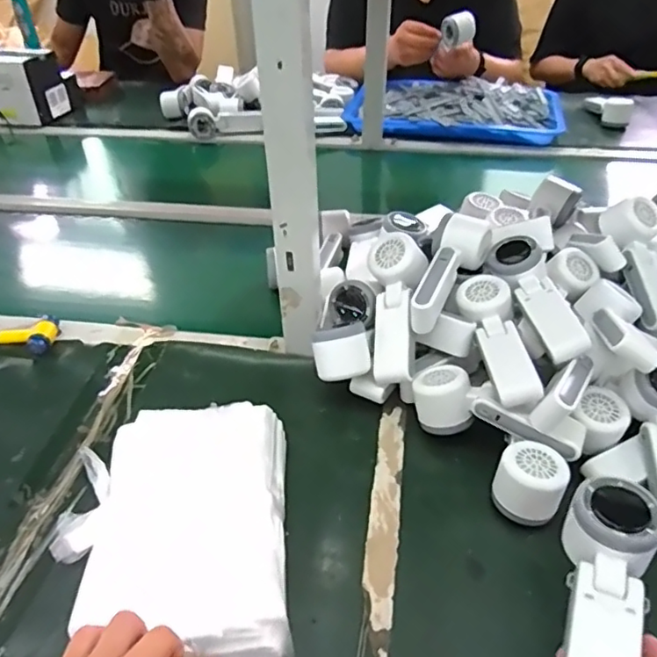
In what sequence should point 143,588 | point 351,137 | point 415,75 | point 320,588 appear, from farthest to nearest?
point 415,75 → point 351,137 → point 320,588 → point 143,588

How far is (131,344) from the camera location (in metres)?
0.712

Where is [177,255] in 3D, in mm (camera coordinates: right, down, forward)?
(-653, -318, 2445)

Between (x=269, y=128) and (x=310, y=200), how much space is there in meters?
0.082

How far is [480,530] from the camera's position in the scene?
20.20 inches

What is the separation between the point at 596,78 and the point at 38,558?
5.392ft

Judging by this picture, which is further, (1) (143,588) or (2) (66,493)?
(2) (66,493)

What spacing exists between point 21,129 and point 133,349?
93.3 centimetres

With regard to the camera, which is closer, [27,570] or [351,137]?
[27,570]

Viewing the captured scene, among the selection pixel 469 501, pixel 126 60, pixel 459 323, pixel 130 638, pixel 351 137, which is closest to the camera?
pixel 130 638

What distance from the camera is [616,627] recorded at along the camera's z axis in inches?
13.56

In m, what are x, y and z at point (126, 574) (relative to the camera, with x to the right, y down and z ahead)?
(-0.156, 0.190, 0.434)

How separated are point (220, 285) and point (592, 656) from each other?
231.7cm

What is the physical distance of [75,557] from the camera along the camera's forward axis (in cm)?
48.1

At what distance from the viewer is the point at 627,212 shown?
65.7 centimetres

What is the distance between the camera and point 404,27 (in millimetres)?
1281

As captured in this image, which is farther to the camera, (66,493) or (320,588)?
(66,493)

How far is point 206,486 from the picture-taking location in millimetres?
503

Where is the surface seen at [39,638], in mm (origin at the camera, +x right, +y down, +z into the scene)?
(-229, 245, 446)

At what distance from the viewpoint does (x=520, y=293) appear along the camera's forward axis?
60.0 cm

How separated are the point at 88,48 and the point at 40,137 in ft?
2.189

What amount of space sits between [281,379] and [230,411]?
0.096 m

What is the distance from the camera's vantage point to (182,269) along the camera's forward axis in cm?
249.5
